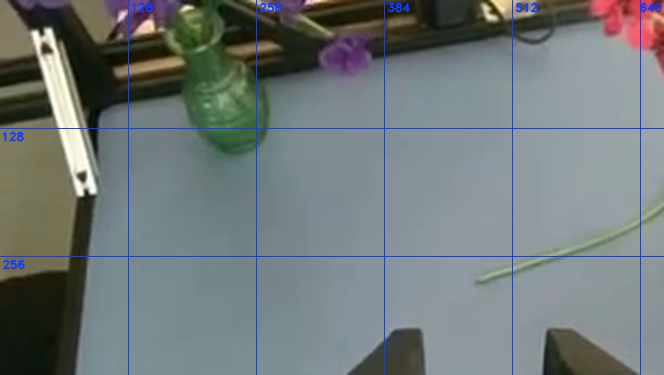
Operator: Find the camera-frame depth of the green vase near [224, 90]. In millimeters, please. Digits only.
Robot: 642
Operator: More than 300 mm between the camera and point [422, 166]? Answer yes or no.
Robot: yes
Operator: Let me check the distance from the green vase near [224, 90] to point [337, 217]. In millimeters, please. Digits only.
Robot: 147
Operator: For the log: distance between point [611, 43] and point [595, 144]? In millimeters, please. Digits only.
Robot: 123
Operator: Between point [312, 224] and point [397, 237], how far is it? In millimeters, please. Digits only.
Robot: 77
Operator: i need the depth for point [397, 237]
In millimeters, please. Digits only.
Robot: 615
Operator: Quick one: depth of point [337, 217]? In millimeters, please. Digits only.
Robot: 638
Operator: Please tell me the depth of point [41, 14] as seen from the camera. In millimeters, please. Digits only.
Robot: 675
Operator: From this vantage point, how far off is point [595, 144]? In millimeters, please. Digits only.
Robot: 625
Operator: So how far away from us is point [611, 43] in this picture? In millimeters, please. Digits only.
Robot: 684
